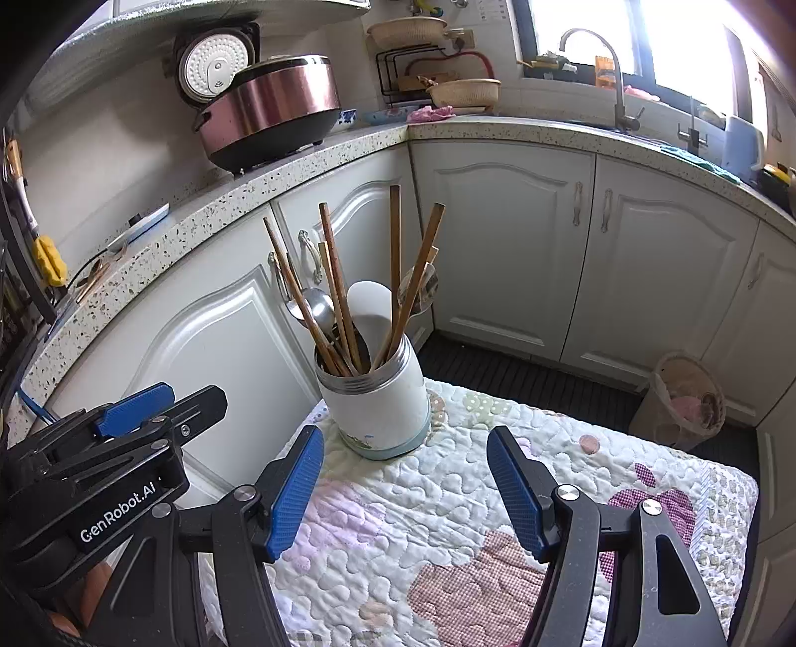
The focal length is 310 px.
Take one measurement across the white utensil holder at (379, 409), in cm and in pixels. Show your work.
Real size ≈ 9.1 cm
Edges: (329, 410), (424, 387)
Size in pixels = √((424 - 329)² + (410 - 387)²) = 98 px
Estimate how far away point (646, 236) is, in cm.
49.6
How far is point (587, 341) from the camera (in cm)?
79.5
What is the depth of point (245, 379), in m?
0.46
